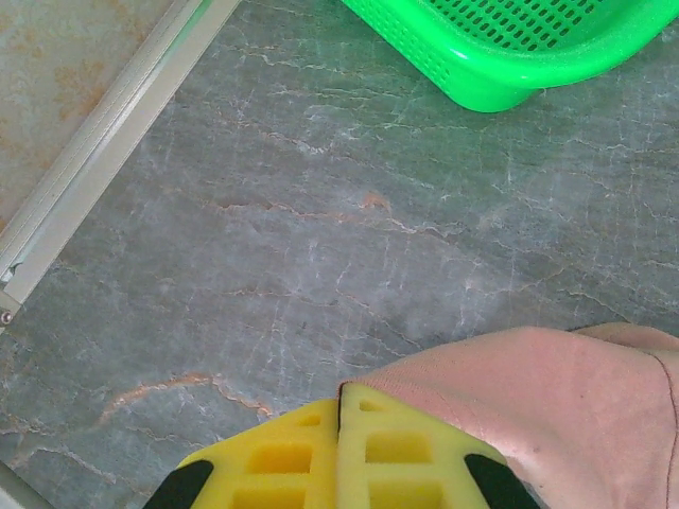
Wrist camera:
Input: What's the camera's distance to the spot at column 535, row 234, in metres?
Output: 0.258 metres
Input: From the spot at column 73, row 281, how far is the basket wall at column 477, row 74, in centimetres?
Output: 28.2 centimetres
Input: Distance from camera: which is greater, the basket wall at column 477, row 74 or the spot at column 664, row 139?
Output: the spot at column 664, row 139
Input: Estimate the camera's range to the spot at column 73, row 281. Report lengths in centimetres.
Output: 28.6 centimetres
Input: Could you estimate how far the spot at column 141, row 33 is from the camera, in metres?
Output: 0.354 metres
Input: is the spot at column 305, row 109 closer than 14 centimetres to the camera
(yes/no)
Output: no
